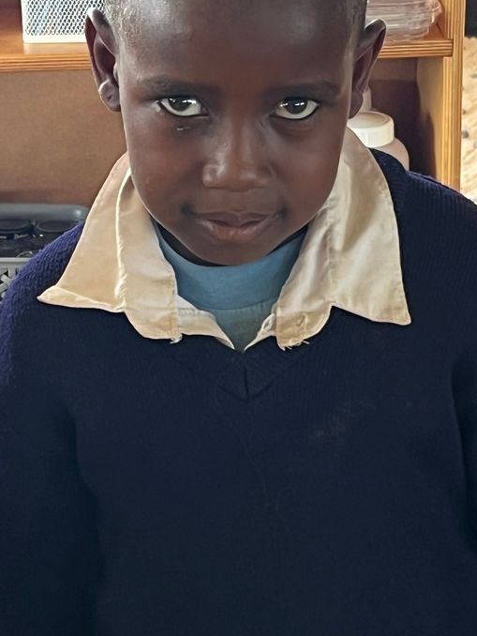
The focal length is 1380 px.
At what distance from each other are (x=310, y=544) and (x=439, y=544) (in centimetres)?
9

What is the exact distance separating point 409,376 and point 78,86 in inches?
38.6

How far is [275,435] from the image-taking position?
0.94m

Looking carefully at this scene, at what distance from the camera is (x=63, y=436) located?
3.25 ft

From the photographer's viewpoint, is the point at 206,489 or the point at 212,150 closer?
the point at 212,150

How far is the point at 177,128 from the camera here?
0.77m

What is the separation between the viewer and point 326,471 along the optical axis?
3.09 ft

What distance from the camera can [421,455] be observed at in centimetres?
94

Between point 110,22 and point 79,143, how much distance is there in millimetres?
1019

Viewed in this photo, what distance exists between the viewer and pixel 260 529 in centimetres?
96

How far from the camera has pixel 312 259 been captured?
3.03 ft

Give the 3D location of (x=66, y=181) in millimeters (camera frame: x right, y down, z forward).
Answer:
(-230, -182, 1843)

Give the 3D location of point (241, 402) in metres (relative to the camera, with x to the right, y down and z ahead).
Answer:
(0.00, 0.06, 0.94)

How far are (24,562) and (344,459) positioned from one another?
0.26 m

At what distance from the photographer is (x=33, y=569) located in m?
1.03

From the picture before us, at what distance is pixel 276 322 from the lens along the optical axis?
3.00 ft

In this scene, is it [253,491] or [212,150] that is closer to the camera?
[212,150]

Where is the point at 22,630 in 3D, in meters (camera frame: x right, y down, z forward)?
(-0.16, 0.24, 1.05)

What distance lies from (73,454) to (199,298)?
0.16m

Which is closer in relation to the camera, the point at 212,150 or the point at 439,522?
the point at 212,150

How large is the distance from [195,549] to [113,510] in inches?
2.5
